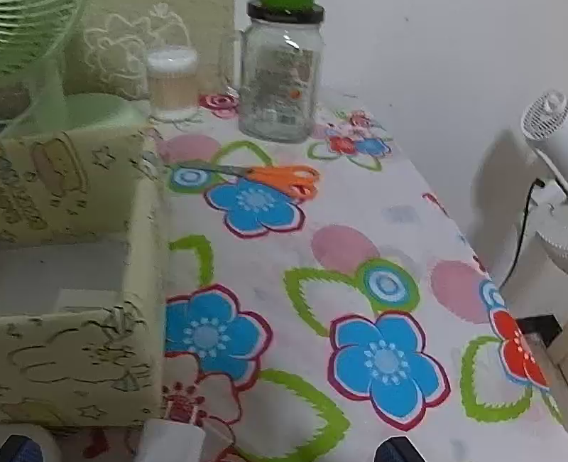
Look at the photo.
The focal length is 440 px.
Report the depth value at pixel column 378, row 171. 0.430 m
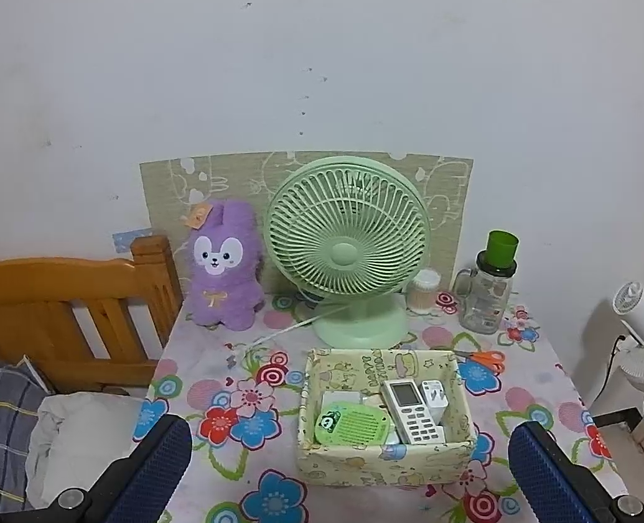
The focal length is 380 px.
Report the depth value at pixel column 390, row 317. 0.671 m
